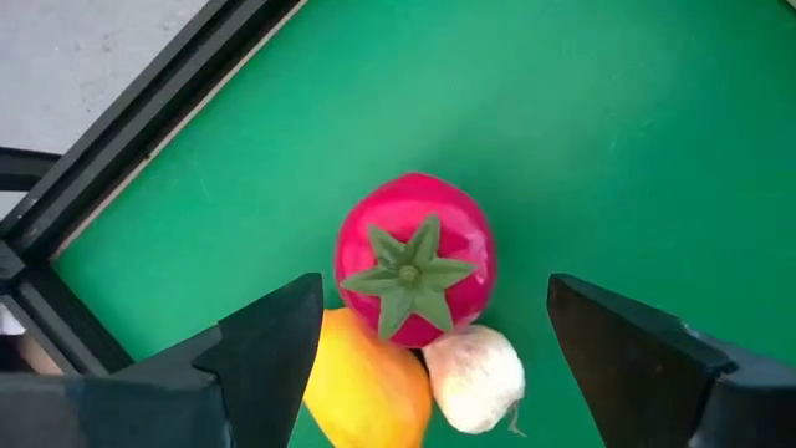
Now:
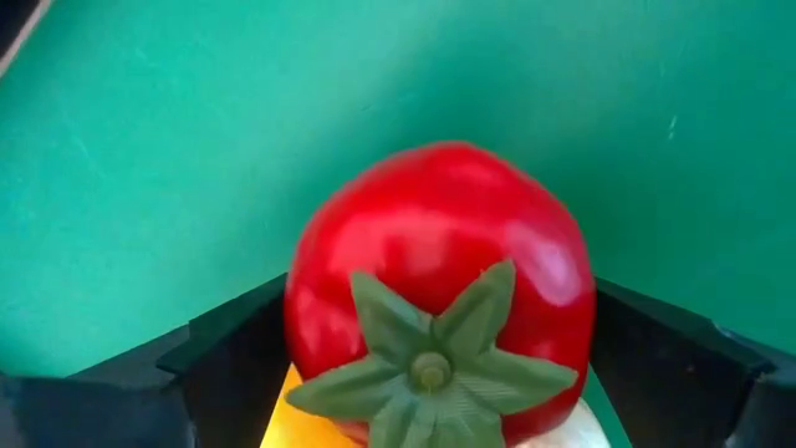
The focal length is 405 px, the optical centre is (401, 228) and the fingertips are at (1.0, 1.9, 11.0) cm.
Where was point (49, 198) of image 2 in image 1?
[177, 217]
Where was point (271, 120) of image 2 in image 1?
[322, 171]
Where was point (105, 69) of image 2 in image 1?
[222, 142]
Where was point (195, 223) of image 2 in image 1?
[274, 227]
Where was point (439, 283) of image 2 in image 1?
[408, 229]
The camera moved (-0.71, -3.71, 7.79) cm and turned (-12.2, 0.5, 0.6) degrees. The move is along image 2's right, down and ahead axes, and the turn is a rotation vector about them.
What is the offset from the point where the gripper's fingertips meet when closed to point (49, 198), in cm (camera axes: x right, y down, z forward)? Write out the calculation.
Match in image 1: (177, 217)
Lens distortion: small
With the camera's turn undone = (177, 217) rotated by (12.2, -0.5, -0.6) degrees = (165, 131)
Disparity in x = 165 − 49 = 116 px
Pixels from centre = 165 − 401 = -236 px
Depth = (focal length × move right − pixels from centre × move ahead) / disparity = (405 × (-0.71) − (-236) × 7.79) / 116 = (-287.55 − (-1838.44)) / 116 = 1550.89 / 116 = 13.4 cm
Right of the camera ≈ -11.8 cm
Down from the camera ≈ -1.0 cm
Offset = (right, down, depth) − fingertips = (-11.8, -1.0, 13.4) − (1.0, 1.9, 11.0) = (-12.8, -2.9, 2.4) cm
Between the fingers? no
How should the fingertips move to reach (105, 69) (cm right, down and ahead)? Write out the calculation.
Match in image 1: (222, 142)
Lens distortion: small
With the camera's turn undone = (222, 142) rotated by (12.2, -0.5, -0.6) degrees = (203, 48)
Disparity in x = 203 − 105 = 98 px
Pixels from centre = 203 − 401 = -198 px
Depth = (focal length × move right − pixels from centre × move ahead) / disparity = (405 × (-0.71) − (-198) × 7.79) / 98 = (-287.55 − (-1542.42)) / 98 = 1254.87 / 98 = 12.8 cm
Right of the camera ≈ -9.5 cm
Down from the camera ≈ -5.1 cm
Offset = (right, down, depth) − fingertips = (-9.5, -5.1, 12.8) − (1.0, 1.9, 11.0) = (-10.5, -7.0, 1.8) cm
Between the fingers? no
